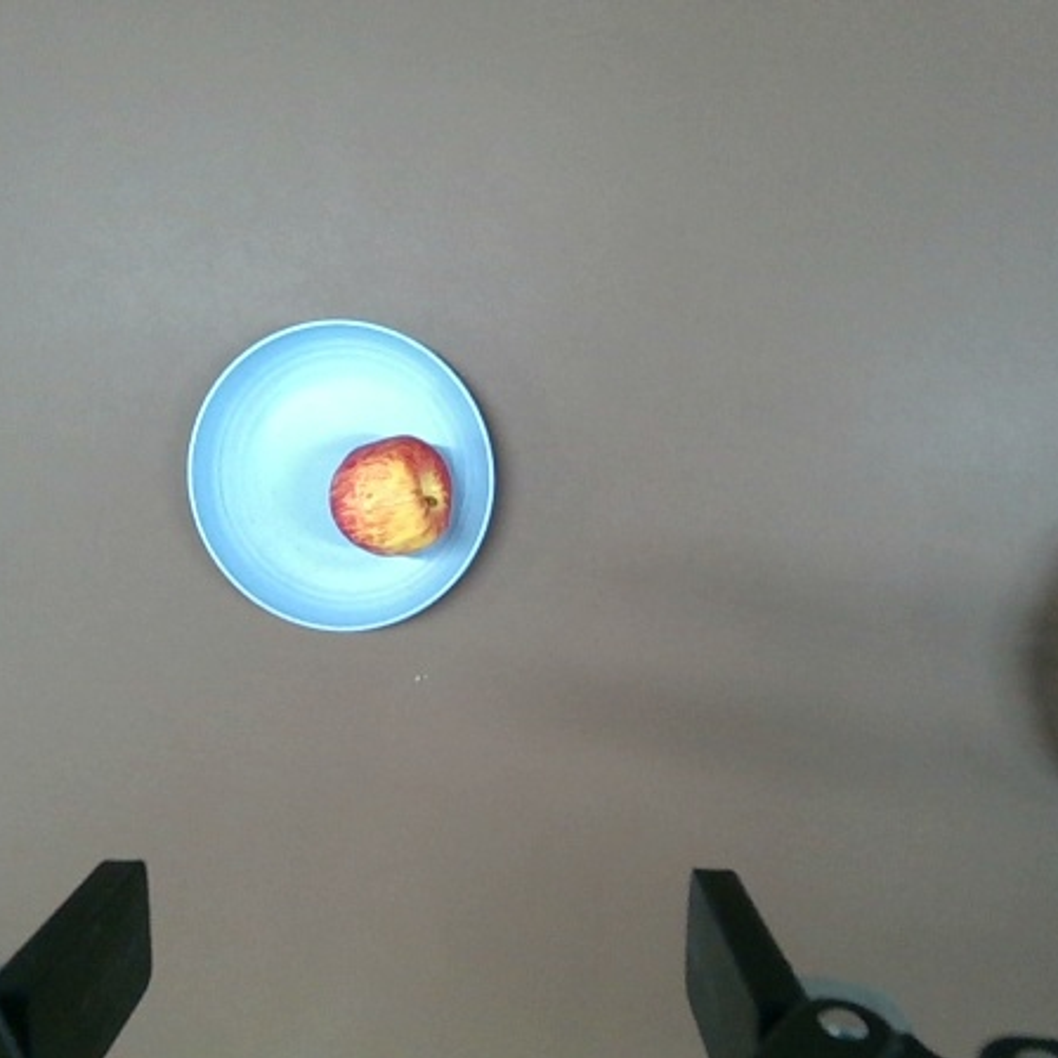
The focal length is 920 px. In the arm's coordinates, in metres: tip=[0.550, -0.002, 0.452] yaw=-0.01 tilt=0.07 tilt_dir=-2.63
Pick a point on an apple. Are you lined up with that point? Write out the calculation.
Apple: at (395, 497)
Where the gripper would land: (501, 586)
Error right in the picture: about -0.060 m
Error up in the picture: about 0.064 m
Picture right, in the arm's axes = (cos(yaw), sin(yaw)) = (cos(-0.01), sin(-0.01)) = (1.000, -0.010)
Picture up, in the arm's axes = (-sin(yaw), cos(yaw)) = (0.010, 1.000)
Move = error right * picture right + error up * picture up = -0.060 * (1.000, -0.010) + 0.064 * (0.010, 1.000) = (-0.059, 0.065) m
Target = tip + move = (0.550, -0.002) + (-0.059, 0.065) = (0.491, 0.063) m
Distance to move = sqrt((-0.059)^2 + 0.065^2) = 0.088 m
Lined up (within 0.02 m)? 0.088 >= 0.02, so no
